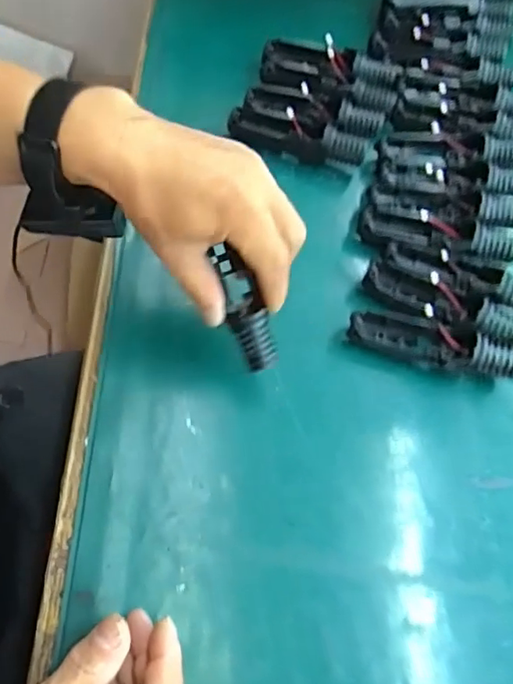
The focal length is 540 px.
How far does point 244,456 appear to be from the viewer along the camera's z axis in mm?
388

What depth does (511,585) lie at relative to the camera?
385 millimetres

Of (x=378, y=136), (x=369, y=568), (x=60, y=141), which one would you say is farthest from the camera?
(x=378, y=136)

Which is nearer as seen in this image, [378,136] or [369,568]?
[369,568]

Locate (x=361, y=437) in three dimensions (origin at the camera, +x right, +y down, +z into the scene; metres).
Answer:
(0.068, 0.074, 0.416)

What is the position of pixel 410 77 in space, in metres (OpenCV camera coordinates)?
(0.128, -0.241, 0.595)

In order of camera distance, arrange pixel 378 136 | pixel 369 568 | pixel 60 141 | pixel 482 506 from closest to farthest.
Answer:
pixel 60 141 < pixel 369 568 < pixel 482 506 < pixel 378 136

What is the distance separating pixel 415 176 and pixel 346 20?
1.165 feet

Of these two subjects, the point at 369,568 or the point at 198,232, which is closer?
the point at 198,232

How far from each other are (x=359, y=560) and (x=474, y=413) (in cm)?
14.6

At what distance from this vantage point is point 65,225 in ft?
1.22

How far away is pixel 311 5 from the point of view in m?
0.78

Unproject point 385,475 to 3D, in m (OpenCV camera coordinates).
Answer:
(0.082, 0.098, 0.402)

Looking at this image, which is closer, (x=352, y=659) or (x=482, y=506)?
(x=352, y=659)

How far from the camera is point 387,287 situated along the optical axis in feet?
1.53

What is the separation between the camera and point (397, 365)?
0.45 metres

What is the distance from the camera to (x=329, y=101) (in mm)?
548

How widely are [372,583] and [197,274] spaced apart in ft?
0.75

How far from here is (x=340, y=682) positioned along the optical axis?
0.33 metres

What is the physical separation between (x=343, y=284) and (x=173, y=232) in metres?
0.20

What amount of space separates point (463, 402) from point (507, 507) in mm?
79

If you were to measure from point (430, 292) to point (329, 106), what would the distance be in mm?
203

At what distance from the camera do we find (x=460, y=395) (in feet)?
1.47
